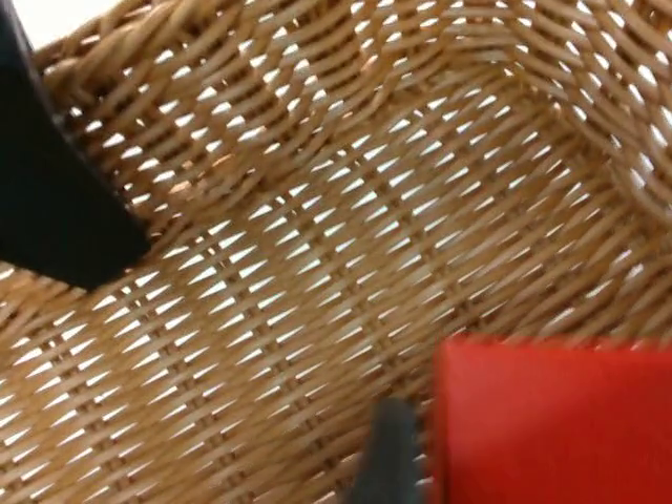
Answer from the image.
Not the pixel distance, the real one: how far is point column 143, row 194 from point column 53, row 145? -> approximately 42 mm
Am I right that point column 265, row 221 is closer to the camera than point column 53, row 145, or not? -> no
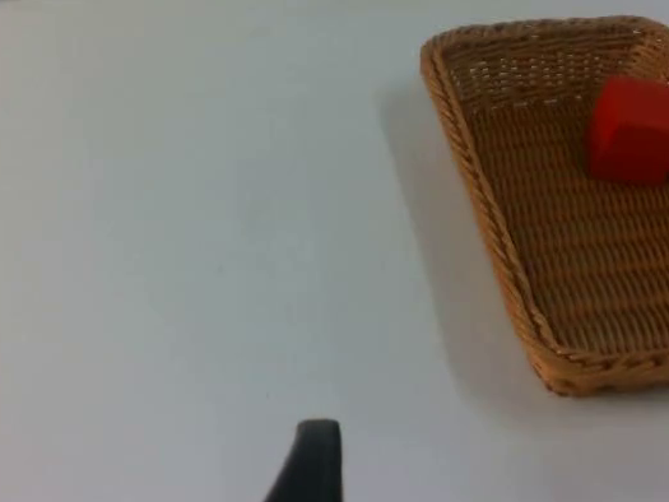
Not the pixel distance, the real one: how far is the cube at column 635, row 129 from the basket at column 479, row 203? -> approximately 128 mm
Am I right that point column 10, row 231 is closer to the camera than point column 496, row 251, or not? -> no
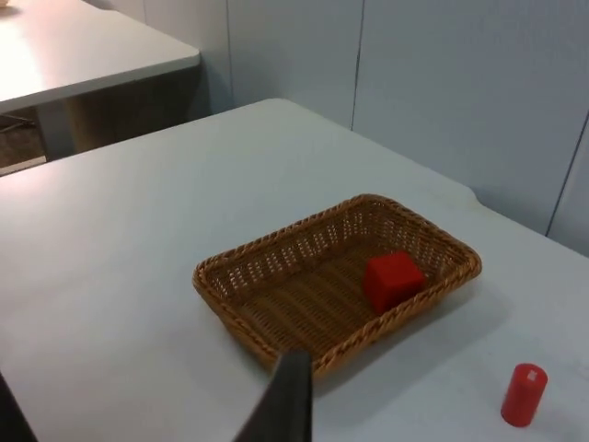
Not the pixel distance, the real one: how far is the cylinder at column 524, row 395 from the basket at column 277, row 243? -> approximately 310 mm
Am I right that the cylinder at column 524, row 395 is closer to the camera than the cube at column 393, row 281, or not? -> yes
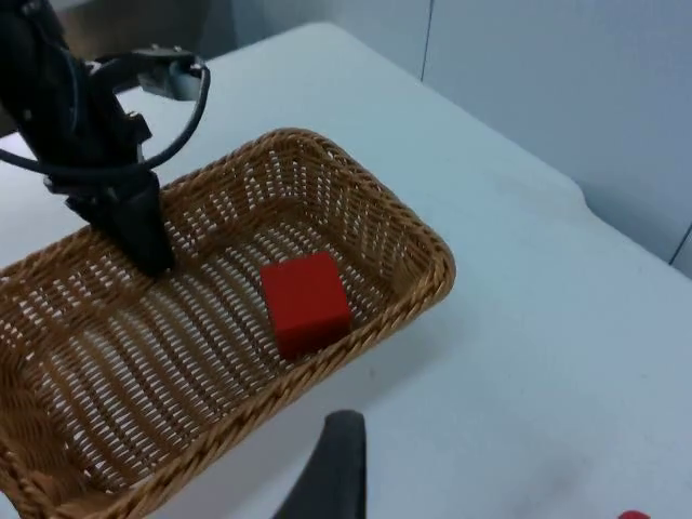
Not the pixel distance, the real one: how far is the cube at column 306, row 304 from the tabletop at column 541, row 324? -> approximately 262 mm
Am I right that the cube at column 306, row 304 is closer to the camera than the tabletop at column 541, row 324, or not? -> yes
